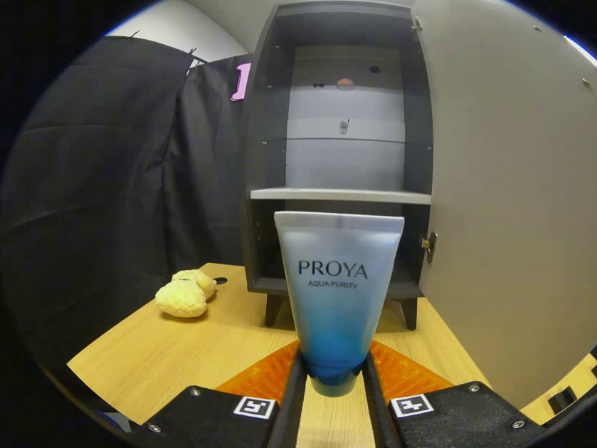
What depth would a depth sensor at the camera report for the spot at x=141, y=245?
Answer:
Around 811mm.
What depth would a depth sensor at the camera report for the spot at x=410, y=323?
Answer:
Around 411mm.
What depth would a depth sensor at the camera report for the spot at x=482, y=216?
Answer:
Around 222mm.
